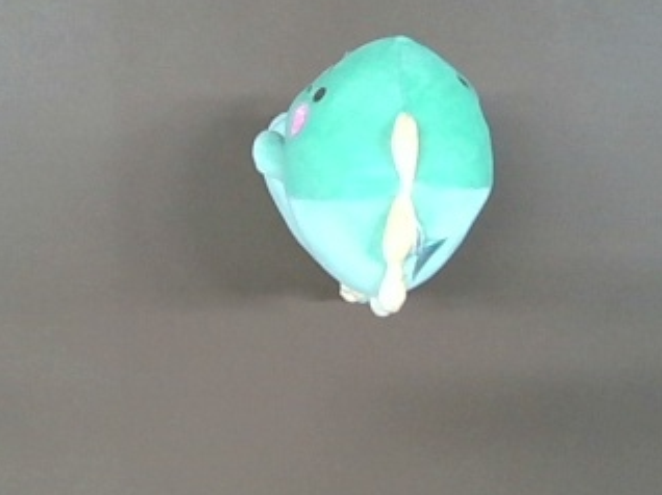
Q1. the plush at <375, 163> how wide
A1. roughly 11.1cm

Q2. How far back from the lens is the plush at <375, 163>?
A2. About 36.4cm.

